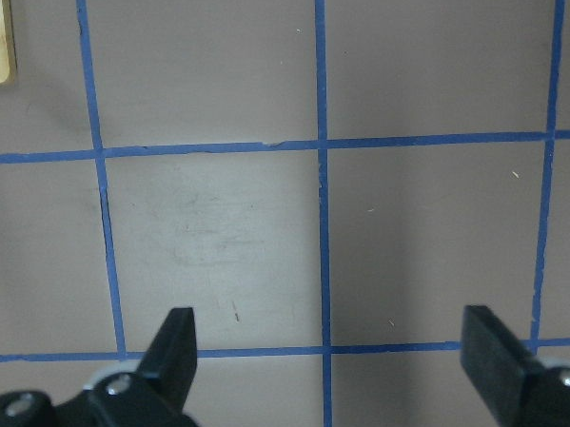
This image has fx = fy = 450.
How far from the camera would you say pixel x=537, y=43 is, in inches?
17.3 in
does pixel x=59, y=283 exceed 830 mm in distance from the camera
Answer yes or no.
No
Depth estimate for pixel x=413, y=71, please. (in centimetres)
44.9 cm
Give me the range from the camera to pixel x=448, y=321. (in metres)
0.503 m
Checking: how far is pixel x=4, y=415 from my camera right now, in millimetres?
90 mm
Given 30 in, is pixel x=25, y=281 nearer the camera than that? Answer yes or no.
Yes
